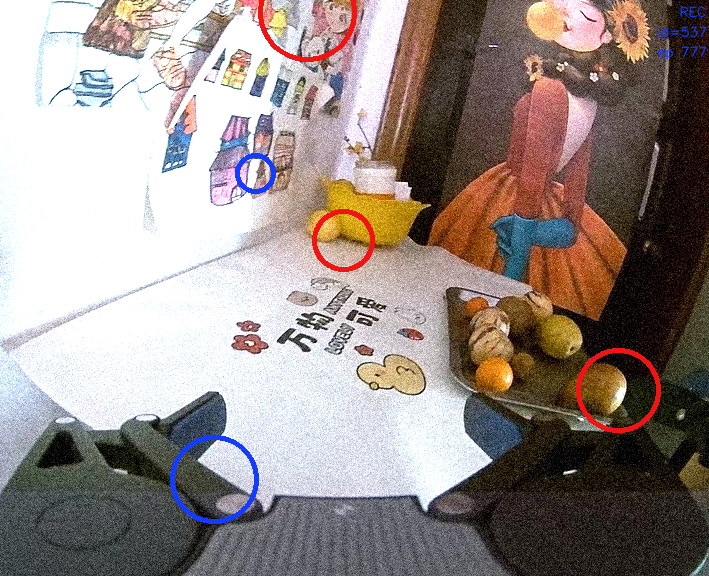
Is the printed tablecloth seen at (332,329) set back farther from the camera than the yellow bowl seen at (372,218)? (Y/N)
N
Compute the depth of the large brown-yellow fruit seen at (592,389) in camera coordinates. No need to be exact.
roughly 29 cm
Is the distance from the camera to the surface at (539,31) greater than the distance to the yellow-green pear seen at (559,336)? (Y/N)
Y
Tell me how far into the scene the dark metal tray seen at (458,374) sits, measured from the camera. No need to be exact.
roughly 32 cm
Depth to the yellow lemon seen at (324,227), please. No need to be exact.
roughly 66 cm
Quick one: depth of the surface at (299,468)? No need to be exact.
roughly 20 cm
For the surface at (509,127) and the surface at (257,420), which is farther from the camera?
the surface at (509,127)
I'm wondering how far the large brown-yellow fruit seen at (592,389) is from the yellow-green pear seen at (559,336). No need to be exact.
roughly 12 cm
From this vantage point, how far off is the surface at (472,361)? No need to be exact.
roughly 36 cm
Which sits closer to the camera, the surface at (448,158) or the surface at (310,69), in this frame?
the surface at (310,69)
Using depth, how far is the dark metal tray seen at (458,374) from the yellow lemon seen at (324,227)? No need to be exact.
roughly 41 cm
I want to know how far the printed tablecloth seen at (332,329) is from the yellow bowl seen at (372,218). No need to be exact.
roughly 35 cm
